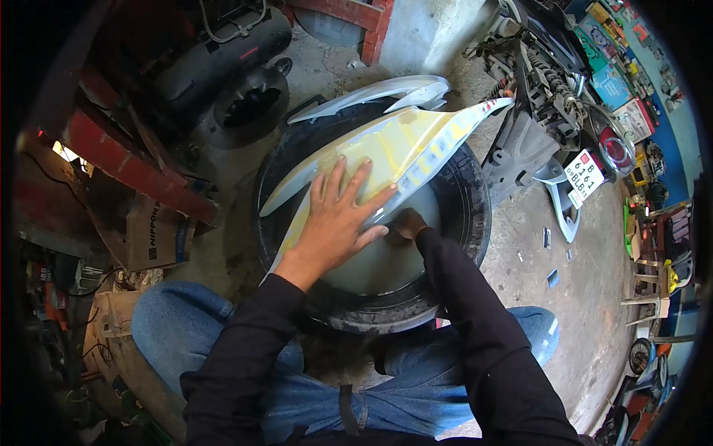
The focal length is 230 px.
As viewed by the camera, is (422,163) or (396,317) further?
(396,317)

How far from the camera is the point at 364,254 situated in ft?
1.673

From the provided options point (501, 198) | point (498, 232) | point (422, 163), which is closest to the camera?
point (422, 163)

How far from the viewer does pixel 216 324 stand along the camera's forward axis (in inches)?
10.11

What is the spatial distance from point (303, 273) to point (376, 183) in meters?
0.168

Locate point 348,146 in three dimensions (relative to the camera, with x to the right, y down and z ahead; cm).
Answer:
(-1.9, -13.1, 34.1)

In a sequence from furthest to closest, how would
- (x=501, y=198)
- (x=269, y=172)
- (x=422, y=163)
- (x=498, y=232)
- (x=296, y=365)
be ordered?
(x=498, y=232), (x=501, y=198), (x=296, y=365), (x=269, y=172), (x=422, y=163)

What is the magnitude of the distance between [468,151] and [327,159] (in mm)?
304

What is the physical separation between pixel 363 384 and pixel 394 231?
462 millimetres

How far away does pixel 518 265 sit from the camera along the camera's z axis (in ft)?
2.279

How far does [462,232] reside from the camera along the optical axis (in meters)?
0.476

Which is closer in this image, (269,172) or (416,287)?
(269,172)

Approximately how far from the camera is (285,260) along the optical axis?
10.97 inches

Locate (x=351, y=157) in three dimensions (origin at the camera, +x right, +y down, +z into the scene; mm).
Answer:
(-14, -111, 339)

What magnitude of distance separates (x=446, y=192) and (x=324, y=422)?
0.550 metres

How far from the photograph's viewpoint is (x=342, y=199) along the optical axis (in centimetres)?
30.8

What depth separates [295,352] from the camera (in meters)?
0.462

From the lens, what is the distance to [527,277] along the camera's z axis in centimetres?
69.1

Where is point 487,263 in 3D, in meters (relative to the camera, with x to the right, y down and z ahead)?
(0.426, 0.110, 0.679)

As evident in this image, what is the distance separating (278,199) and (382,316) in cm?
28.2

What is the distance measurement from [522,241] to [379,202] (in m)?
0.716

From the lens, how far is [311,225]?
308 mm

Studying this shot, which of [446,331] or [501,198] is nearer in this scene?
[446,331]
